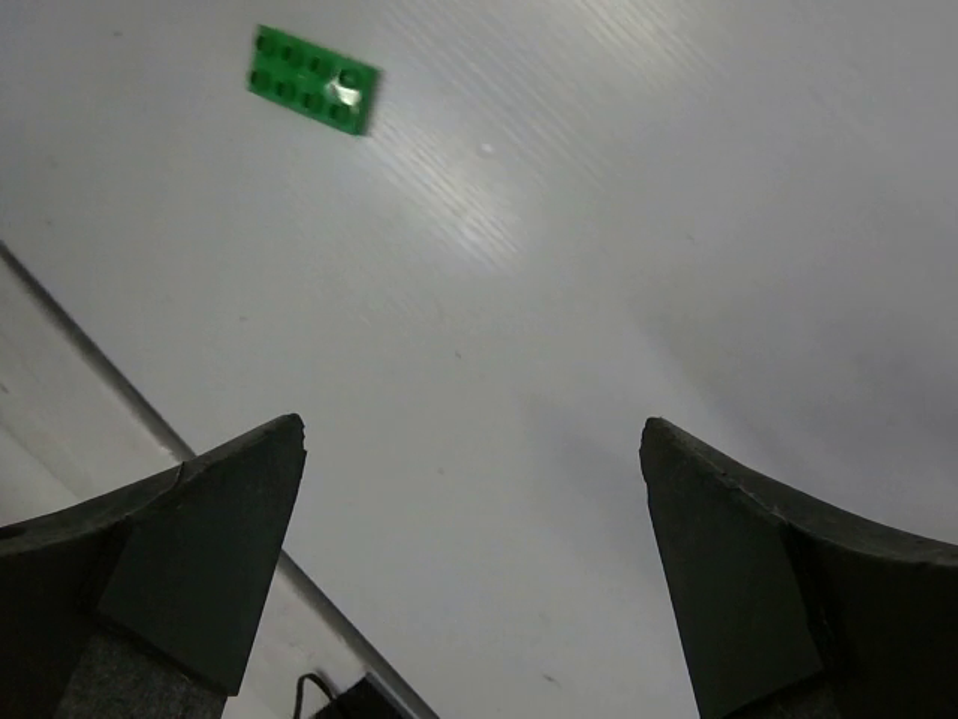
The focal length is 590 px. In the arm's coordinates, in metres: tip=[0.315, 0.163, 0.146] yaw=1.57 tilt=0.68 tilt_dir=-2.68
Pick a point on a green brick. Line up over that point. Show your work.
Green brick: pixel (307, 78)
Going straight down, the gripper lands at: (583, 320)
Offset right in the image ≈ -0.134 m
Offset up in the image ≈ 0.110 m
Image right, in the arm's axes = (cos(yaw), sin(yaw)) = (cos(1.57), sin(1.57)) = (0.001, 1.000)
Image up, in the arm's axes = (-sin(yaw), cos(yaw)) = (-1.000, 0.001)
Move = offset right × image right + offset up × image up = -0.134 × (0.001, 1.000) + 0.110 × (-1.000, 0.001) = (-0.110, -0.134) m
Goal = tip + move = (0.315, 0.163) + (-0.110, -0.134) = (0.205, 0.029) m
Length of the move = √((-0.110)² + (-0.134)²) = 0.173 m
Already lined up (within 0.02 m)? 0.173 ≥ 0.02, so no
